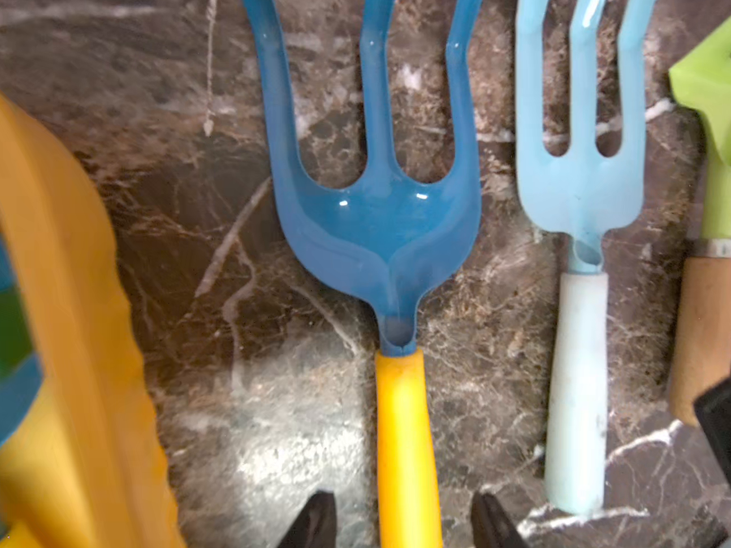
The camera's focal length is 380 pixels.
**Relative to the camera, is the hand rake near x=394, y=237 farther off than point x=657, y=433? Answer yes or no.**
No

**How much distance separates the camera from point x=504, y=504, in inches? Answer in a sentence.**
The depth of point x=504, y=504 is 6.6 in.

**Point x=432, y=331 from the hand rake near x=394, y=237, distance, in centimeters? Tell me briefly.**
Straight-line distance, point x=432, y=331 to the hand rake near x=394, y=237: 4.1 cm.

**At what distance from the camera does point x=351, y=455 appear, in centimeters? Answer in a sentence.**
The estimated depth of point x=351, y=455 from the camera is 14.6 cm.

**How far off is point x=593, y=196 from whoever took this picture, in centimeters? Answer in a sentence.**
The distance from the camera to point x=593, y=196 is 14.8 cm.

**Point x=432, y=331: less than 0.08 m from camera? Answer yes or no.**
No

